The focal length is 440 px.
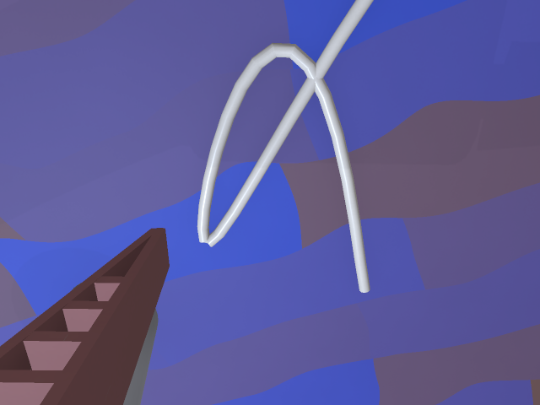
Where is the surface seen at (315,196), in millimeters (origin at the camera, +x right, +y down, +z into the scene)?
(20, -3, 189)

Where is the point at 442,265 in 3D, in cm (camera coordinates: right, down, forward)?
(8.1, 2.9, 20.3)

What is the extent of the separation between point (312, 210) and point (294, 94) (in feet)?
0.170

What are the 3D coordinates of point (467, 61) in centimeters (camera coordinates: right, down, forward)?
(7.4, -5.3, 16.2)

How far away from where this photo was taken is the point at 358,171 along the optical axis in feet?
0.601

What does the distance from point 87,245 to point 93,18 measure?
0.100 metres

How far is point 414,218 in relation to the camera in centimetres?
19.2

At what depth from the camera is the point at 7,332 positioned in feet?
0.749

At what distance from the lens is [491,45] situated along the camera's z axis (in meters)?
0.160

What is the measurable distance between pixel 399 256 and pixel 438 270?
0.021m

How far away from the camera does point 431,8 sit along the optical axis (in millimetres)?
155

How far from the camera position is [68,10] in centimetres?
15.8

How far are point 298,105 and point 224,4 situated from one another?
0.044 m

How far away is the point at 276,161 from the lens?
0.182m

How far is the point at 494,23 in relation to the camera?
15.6 centimetres

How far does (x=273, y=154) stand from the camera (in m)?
0.176
